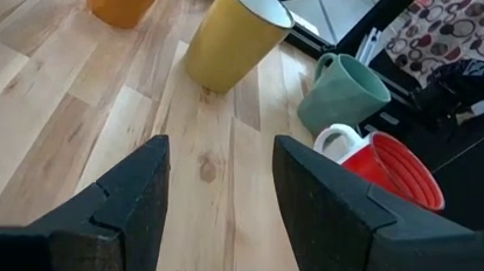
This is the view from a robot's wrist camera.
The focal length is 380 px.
If you read the photo like a line of Hebrew text, does the green mug come after or before the middle?
before
If the green mug were pushed sideways toward the image's nearest edge, would it go right or left?
right
